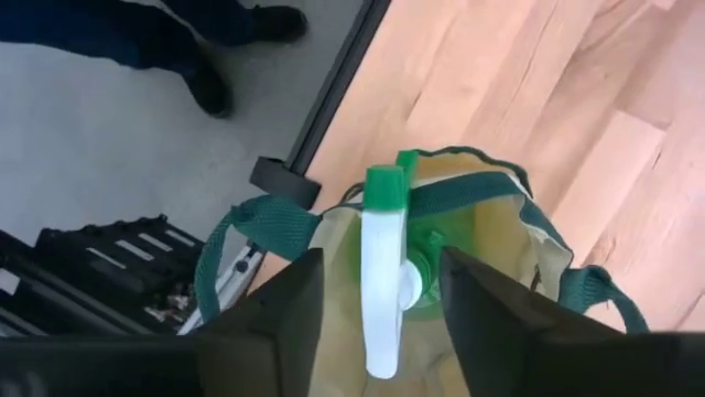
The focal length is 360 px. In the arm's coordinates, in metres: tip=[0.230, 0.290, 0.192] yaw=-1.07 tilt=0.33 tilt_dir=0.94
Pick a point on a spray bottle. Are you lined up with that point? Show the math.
Spray bottle: at (383, 275)
Where the gripper would land: (385, 256)
Offset right in the image ≈ 0.000 m
Offset up in the image ≈ -0.007 m
Image right, in the arm's axes = (cos(yaw), sin(yaw)) = (cos(-1.07), sin(-1.07)) = (0.480, -0.877)
Image up, in the arm's axes = (-sin(yaw), cos(yaw)) = (0.877, 0.480)
Move = offset right · image right + offset up · image up = 0.000 · (0.480, -0.877) + (-0.007) · (0.877, 0.480) = (-0.006, -0.003) m
Target = tip + move = (0.230, 0.290) + (-0.006, -0.003) = (0.224, 0.287) m
Length of the move = √((-0.006)² + (-0.003)²) = 0.007 m
Lined up (within 0.02 m)? 0.007 < 0.02, so yes
